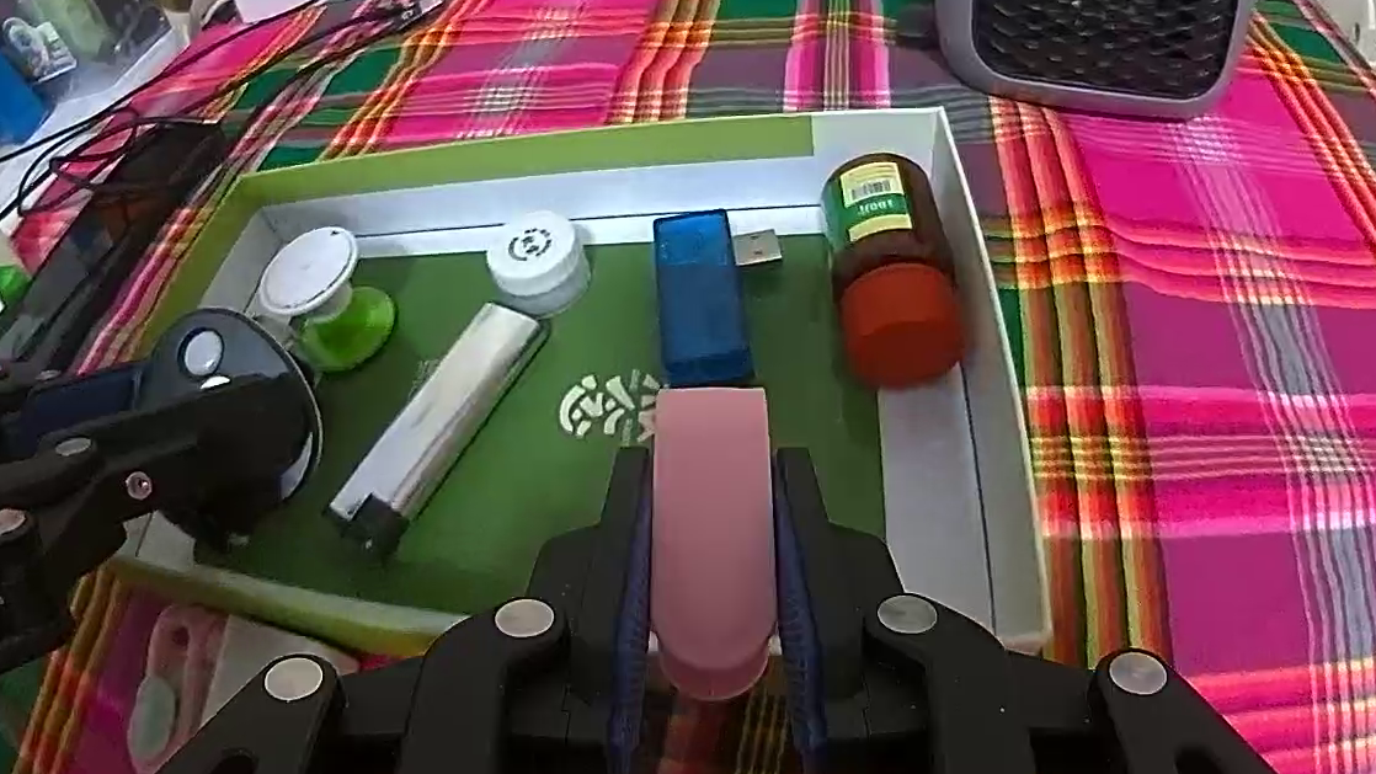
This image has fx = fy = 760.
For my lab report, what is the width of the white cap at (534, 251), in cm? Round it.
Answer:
3
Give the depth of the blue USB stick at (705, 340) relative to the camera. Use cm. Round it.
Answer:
18
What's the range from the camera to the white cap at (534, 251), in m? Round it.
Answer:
0.21
